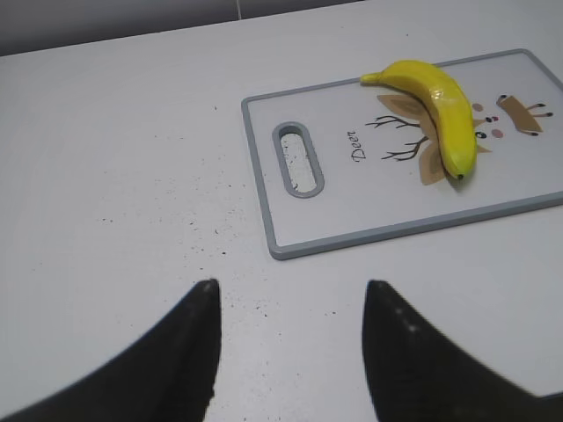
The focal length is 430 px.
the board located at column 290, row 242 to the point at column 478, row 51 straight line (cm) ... 35.6
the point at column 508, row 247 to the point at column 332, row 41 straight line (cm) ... 34.7
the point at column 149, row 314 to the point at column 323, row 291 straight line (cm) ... 14.3
